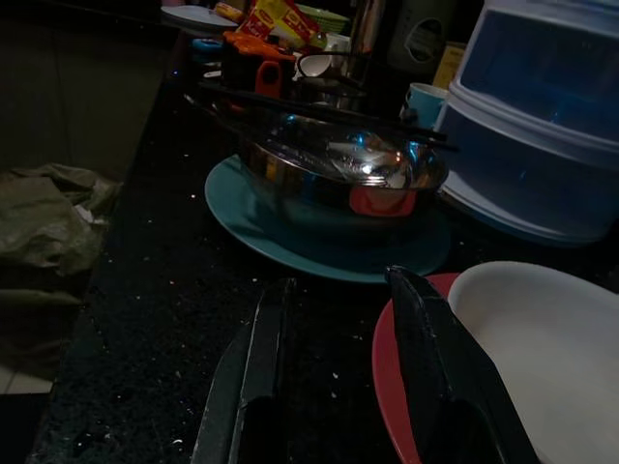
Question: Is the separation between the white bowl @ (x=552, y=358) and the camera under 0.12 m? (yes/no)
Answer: no

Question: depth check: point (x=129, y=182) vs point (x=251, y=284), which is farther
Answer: point (x=129, y=182)

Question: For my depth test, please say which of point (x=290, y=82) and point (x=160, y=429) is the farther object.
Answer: point (x=290, y=82)

